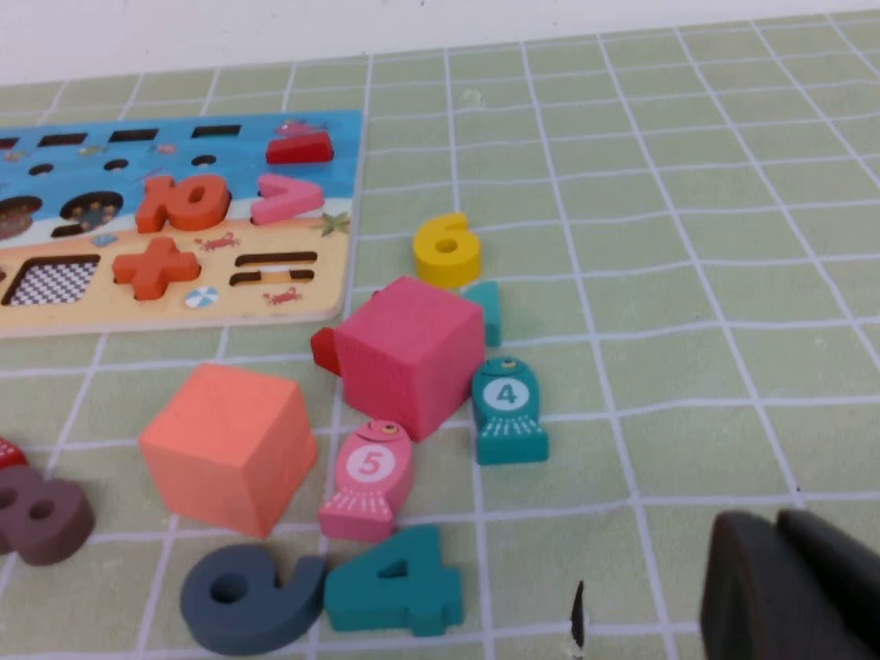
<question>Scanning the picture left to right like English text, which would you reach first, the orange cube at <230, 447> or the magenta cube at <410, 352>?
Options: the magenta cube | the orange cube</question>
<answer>the orange cube</answer>
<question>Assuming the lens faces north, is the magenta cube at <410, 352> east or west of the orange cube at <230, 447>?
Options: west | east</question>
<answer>east</answer>
